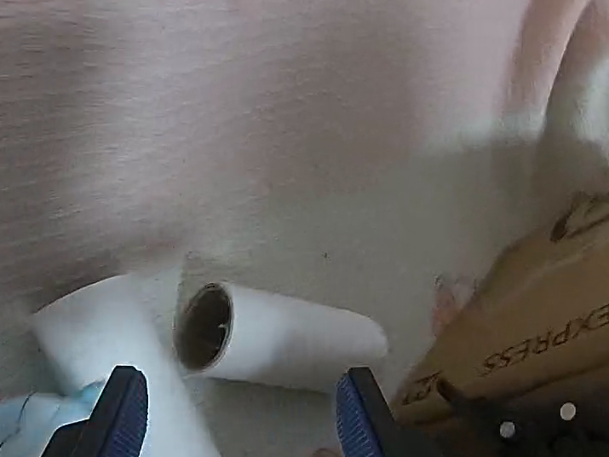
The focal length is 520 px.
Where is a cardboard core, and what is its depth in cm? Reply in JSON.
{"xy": [278, 336], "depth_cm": 22.4}
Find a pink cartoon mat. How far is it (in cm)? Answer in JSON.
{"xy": [6, 20], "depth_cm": 13.1}
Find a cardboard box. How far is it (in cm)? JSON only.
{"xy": [602, 327], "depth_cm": 18.9}
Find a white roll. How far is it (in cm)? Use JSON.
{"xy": [181, 454], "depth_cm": 17.4}
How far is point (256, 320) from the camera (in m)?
0.216
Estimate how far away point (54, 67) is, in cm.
15.3
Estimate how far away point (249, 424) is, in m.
0.243
